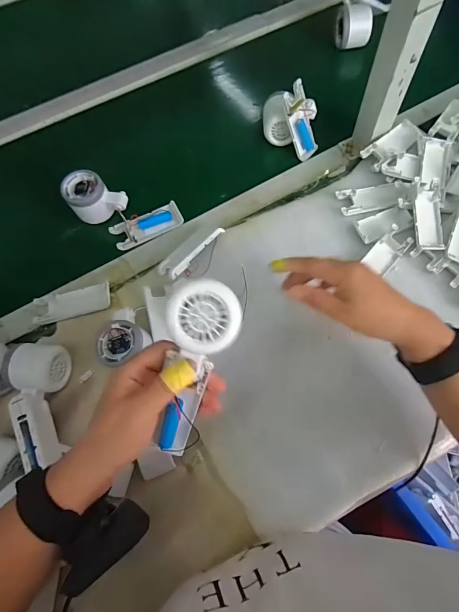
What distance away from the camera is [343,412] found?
0.40 m

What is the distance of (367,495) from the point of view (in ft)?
1.19

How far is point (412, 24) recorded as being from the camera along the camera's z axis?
15.14 inches

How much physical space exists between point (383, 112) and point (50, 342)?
55.8cm

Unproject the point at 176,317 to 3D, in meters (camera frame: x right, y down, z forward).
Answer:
(-0.037, 0.011, 0.250)

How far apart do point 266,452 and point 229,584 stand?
0.15 meters

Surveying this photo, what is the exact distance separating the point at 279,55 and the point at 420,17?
0.34 metres

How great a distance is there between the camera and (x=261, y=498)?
371mm

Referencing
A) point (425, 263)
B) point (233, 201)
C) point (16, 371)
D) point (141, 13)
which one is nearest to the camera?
point (16, 371)

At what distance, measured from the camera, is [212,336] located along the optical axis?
254mm

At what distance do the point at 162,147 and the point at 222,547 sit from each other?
1.868ft

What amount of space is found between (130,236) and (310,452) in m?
0.39

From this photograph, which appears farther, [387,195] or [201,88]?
[201,88]

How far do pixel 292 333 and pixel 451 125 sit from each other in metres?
0.41

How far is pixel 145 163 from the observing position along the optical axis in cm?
55.4

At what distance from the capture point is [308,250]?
1.573 ft

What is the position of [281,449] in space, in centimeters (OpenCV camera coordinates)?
(6.7, 18.1, 39.6)

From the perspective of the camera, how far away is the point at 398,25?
1.298 feet

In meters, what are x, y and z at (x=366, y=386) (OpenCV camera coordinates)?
(0.176, 0.104, 0.400)

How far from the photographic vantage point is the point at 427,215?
464mm

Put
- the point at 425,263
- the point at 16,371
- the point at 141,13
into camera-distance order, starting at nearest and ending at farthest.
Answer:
the point at 16,371
the point at 425,263
the point at 141,13

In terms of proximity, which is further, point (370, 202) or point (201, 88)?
point (201, 88)

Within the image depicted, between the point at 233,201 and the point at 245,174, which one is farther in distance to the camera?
the point at 245,174
